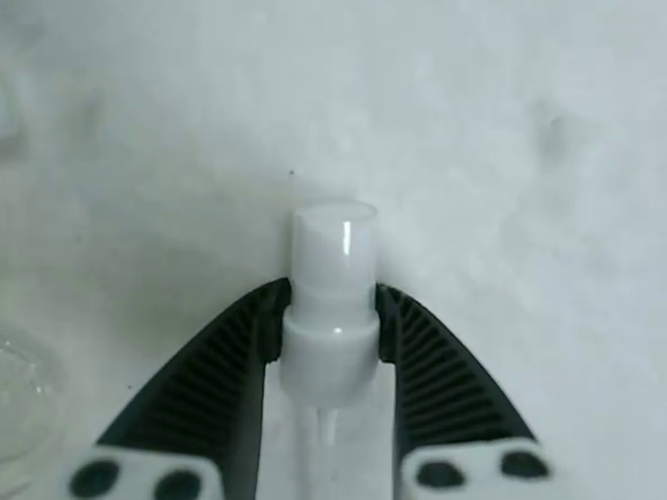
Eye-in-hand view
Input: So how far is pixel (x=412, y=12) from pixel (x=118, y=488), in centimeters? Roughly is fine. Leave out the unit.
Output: 10
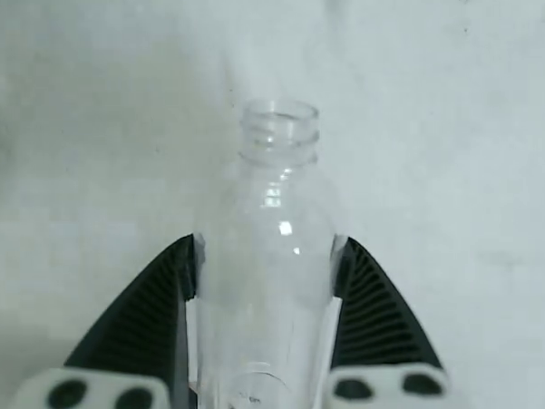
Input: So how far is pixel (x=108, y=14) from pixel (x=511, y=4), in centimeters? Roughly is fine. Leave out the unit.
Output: 15
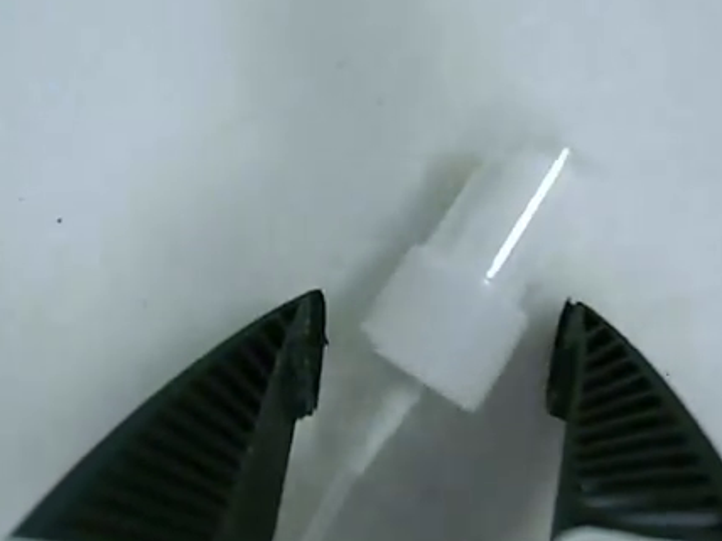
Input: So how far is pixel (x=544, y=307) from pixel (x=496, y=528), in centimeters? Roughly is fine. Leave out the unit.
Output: 4
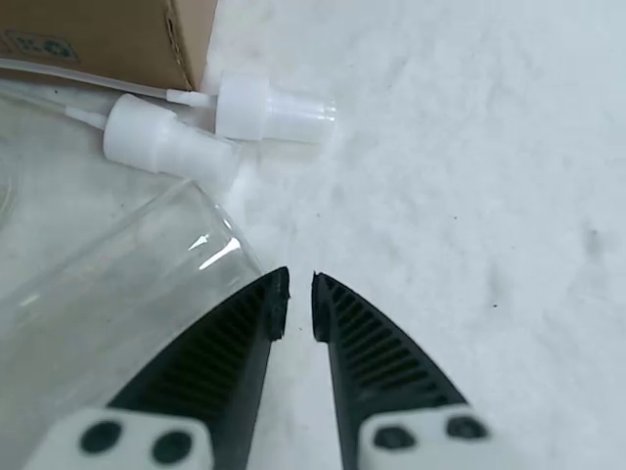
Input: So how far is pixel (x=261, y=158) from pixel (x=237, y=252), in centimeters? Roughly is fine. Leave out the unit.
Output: 4
